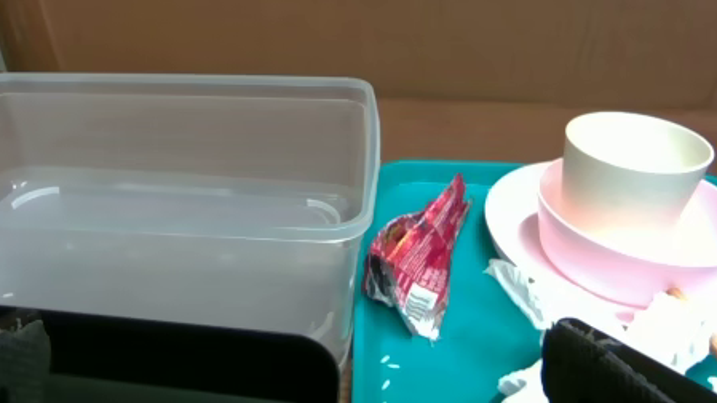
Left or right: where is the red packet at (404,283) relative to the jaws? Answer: right
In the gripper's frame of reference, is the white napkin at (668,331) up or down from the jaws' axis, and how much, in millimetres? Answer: 113 mm down
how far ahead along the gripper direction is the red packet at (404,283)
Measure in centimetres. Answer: 18.2 cm
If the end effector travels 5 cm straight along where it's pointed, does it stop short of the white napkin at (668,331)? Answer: yes
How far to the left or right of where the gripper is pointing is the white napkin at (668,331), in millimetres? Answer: 179 mm right
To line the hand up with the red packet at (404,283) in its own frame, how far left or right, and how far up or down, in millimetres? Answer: 66 mm right, 140 mm down
